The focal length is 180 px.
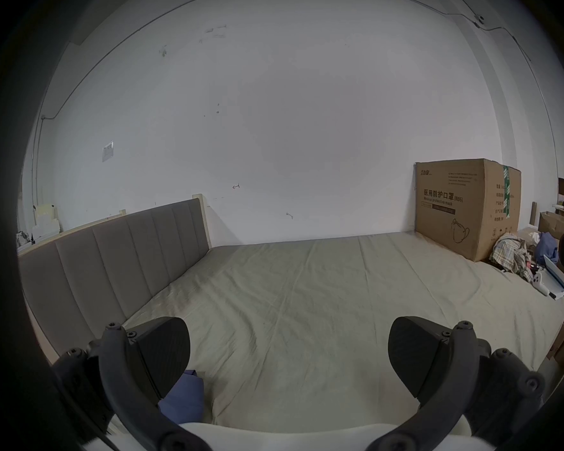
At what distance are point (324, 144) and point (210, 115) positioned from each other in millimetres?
817

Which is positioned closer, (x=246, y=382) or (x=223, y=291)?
(x=246, y=382)

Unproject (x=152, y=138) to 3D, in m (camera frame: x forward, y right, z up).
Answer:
(1.124, -1.059, 0.705)

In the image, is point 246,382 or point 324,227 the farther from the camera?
point 324,227

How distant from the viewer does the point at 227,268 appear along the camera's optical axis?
0.86 m

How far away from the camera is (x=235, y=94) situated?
3.333ft

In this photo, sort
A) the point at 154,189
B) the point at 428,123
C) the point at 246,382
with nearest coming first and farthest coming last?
the point at 246,382
the point at 428,123
the point at 154,189

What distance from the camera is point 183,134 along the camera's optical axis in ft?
3.63

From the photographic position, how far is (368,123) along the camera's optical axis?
99.3 centimetres

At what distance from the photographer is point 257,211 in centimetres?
120.0

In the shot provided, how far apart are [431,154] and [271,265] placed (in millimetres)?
1369

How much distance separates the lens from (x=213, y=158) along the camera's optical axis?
113.8 cm

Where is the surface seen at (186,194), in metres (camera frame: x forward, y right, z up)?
(1.209, -0.701, 0.231)

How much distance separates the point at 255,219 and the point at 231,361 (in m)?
0.95

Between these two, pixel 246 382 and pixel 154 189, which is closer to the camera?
pixel 246 382

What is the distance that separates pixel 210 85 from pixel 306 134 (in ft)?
2.69

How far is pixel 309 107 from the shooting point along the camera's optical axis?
1007 mm

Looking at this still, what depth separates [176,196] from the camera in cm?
121.8

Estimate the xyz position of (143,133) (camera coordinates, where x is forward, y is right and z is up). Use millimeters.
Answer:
(1114, -1172, 781)

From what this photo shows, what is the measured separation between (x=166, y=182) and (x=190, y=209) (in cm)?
44.6

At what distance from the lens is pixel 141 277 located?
0.57m

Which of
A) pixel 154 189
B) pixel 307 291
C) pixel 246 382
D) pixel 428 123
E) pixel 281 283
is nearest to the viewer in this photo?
pixel 246 382

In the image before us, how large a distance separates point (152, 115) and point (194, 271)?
1.33 m
